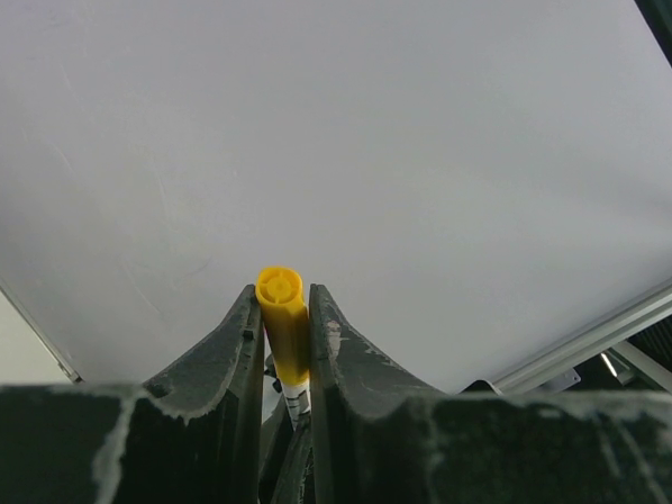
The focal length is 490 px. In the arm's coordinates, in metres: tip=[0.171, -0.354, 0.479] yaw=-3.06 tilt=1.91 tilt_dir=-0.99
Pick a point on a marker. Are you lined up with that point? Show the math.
Marker: pixel (280, 296)
Where the gripper would land if it went straight down: below the picture
Offset right in the picture ≈ -0.009 m
Offset up in the picture ≈ -0.024 m (measured parallel to the ground, though from here the point appears above the landing spot)
Picture right, in the arm's axes = (cos(yaw), sin(yaw)) = (cos(-3.06), sin(-3.06)) = (-0.997, -0.082)
Picture up, in the arm's axes = (-sin(yaw), cos(yaw)) = (0.082, -0.997)
Move = offset right · picture right + offset up · picture up = -0.009 · (-0.997, -0.082) + (-0.024) · (0.082, -0.997) = (0.007, 0.025) m
Goal = tip + move = (0.171, -0.354) + (0.007, 0.025) = (0.178, -0.329) m
Distance to move = √(0.007² + 0.025²) = 0.026 m
Lined up (within 0.02 m)? 0.026 ≥ 0.02, so no
